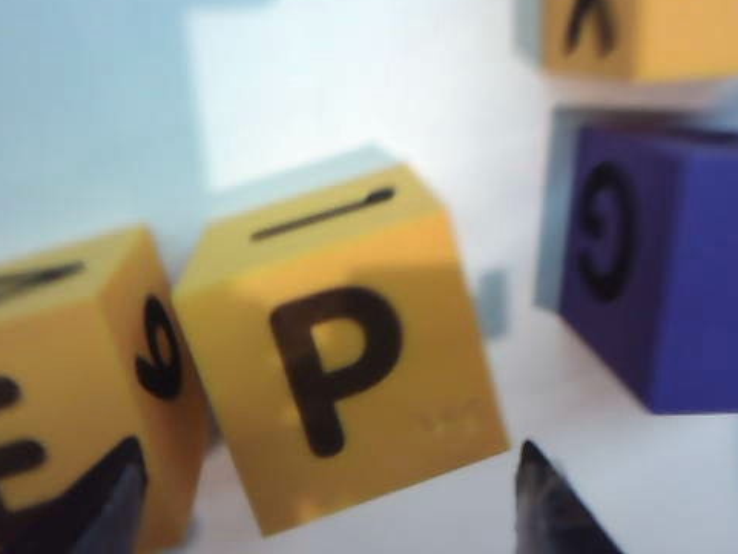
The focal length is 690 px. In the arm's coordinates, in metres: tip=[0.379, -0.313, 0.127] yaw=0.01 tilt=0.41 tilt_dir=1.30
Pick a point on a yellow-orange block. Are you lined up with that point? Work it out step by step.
Yellow-orange block: at (37, 361)
Going straight down, the gripper lands at: (324, 377)
Offset right in the image ≈ -0.049 m
Offset up in the image ≈ 0.004 m
Image right, in the arm's axes = (cos(yaw), sin(yaw)) = (cos(0.01), sin(0.01)) = (1.000, 0.010)
Image up, in the arm's axes = (-sin(yaw), cos(yaw)) = (-0.010, 1.000)
Move = offset right × image right + offset up × image up = -0.049 × (1.000, 0.010) + 0.004 × (-0.010, 1.000) = (-0.049, 0.004) m
Goal = tip + move = (0.379, -0.313) + (-0.049, 0.004) = (0.330, -0.309) m
Distance to move = √((-0.049)² + 0.004²) = 0.049 m
Lined up (within 0.02 m)? 0.049 ≥ 0.02, so no
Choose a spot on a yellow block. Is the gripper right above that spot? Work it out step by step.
Yellow block: at (324, 307)
Going straight down, the gripper lands at: (324, 377)
Offset right in the image ≈ -0.001 m
Offset up in the image ≈ 0.013 m
Image right, in the arm's axes = (cos(yaw), sin(yaw)) = (cos(0.01), sin(0.01)) = (1.000, 0.010)
Image up, in the arm's axes = (-sin(yaw), cos(yaw)) = (-0.010, 1.000)
Move = offset right × image right + offset up × image up = -0.001 × (1.000, 0.010) + 0.013 × (-0.010, 1.000) = (-0.001, 0.013) m
Goal = tip + move = (0.379, -0.313) + (-0.001, 0.013) = (0.378, -0.300) m
Distance to move = √((-0.001)² + 0.013²) = 0.013 m
Lined up (within 0.02 m)? 0.013 < 0.02, so yes
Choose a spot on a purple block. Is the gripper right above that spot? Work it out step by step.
Purple block: at (718, 261)
Going straight down, the gripper lands at: (324, 377)
Offset right in the image ≈ 0.073 m
Offset up in the image ≈ 0.021 m
Image right, in the arm's axes = (cos(yaw), sin(yaw)) = (cos(0.01), sin(0.01)) = (1.000, 0.010)
Image up, in the arm's axes = (-sin(yaw), cos(yaw)) = (-0.010, 1.000)
Move = offset right × image right + offset up × image up = 0.073 × (1.000, 0.010) + 0.021 × (-0.010, 1.000) = (0.073, 0.022) m
Goal = tip + move = (0.379, -0.313) + (0.073, 0.022) = (0.452, -0.291) m
Distance to move = √(0.073² + 0.022²) = 0.076 m
Lined up (within 0.02 m)? 0.076 ≥ 0.02, so no
